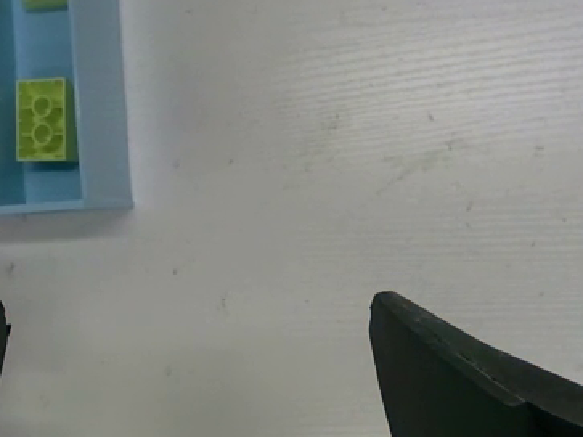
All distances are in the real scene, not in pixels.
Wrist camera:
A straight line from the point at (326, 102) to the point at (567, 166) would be 13.1 cm long.
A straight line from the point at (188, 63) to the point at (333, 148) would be 9.9 cm long.
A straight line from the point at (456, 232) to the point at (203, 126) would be 15.4 cm long.
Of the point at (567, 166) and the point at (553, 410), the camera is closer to the point at (553, 410).
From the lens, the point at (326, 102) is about 36.5 cm away.
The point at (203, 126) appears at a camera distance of 37.1 cm.
